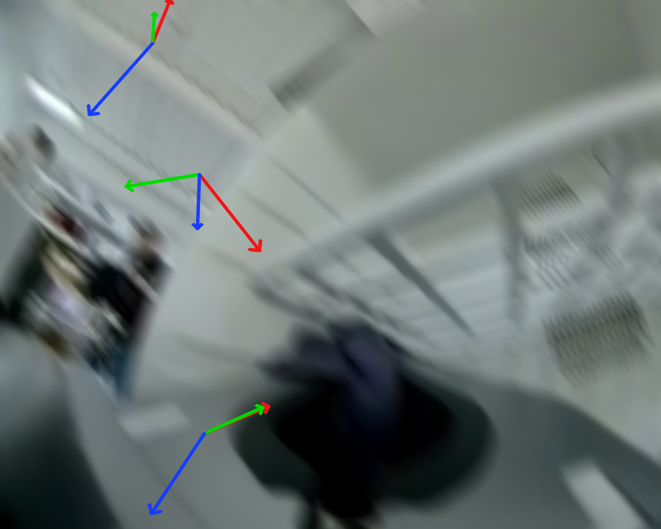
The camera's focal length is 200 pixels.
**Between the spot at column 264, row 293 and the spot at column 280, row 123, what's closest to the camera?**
The spot at column 264, row 293.

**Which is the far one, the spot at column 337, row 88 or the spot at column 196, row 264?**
The spot at column 337, row 88.

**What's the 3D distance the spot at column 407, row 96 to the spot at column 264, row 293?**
20.8 cm.

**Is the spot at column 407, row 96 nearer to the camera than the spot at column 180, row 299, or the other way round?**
The spot at column 180, row 299.

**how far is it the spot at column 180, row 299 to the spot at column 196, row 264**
1.7 cm.

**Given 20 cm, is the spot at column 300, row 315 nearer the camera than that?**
Yes.

